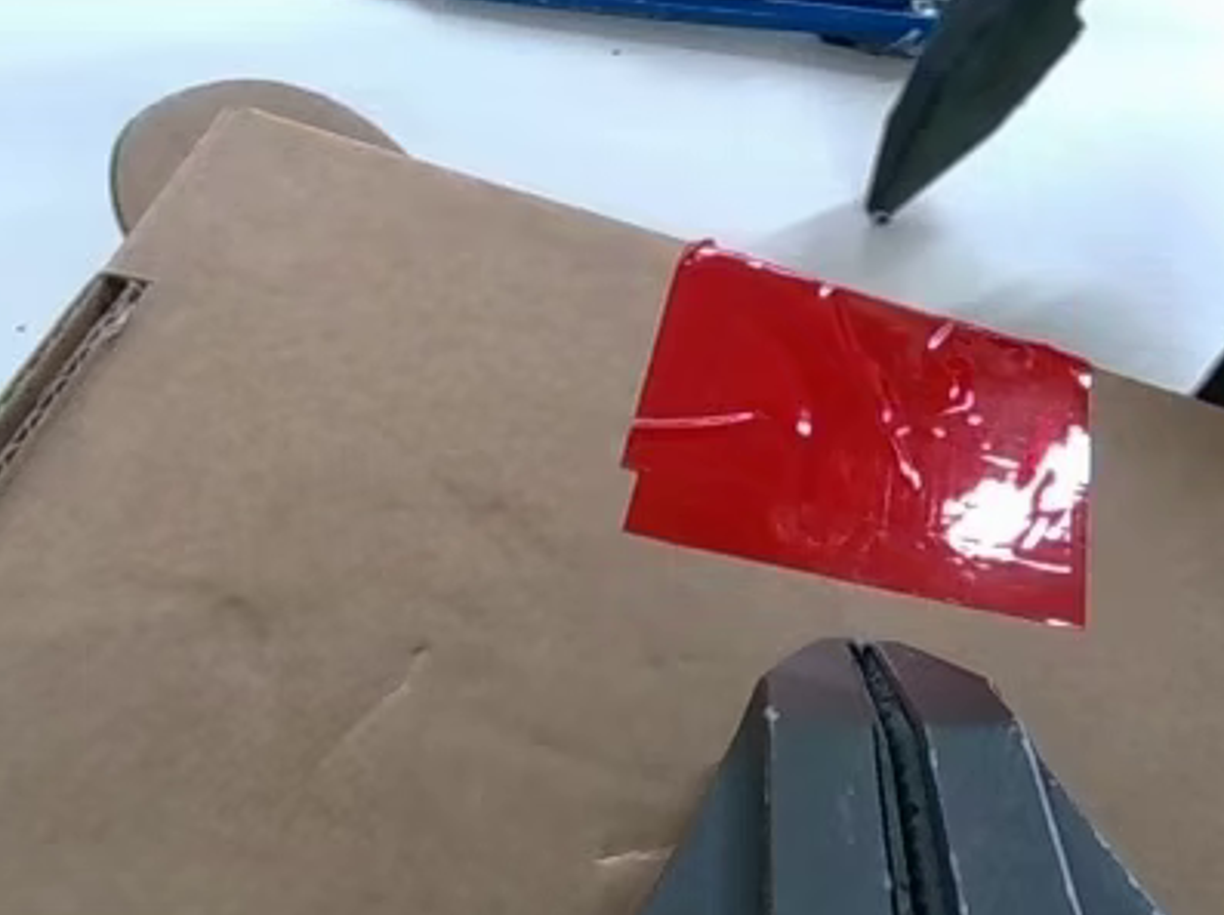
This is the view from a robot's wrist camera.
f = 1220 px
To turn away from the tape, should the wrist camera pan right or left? left
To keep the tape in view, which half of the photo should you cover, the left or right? left
